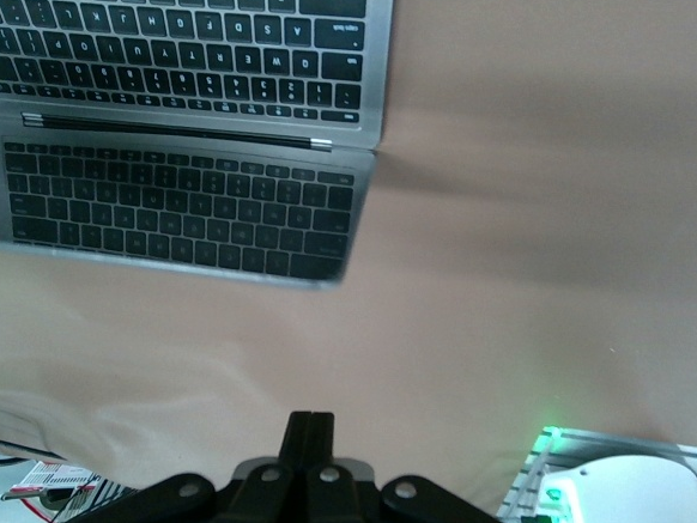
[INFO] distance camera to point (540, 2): 0.273m
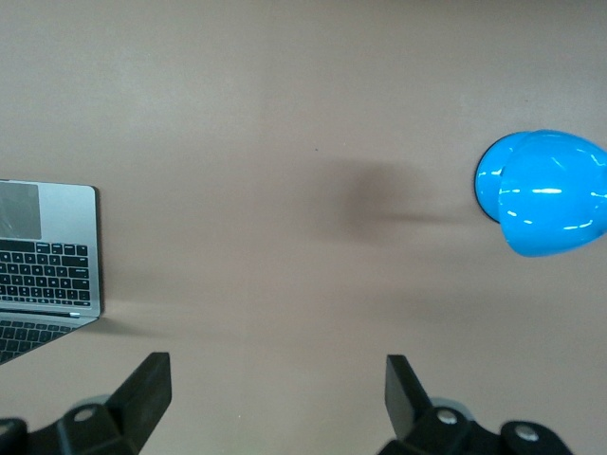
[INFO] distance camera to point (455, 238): 0.567m
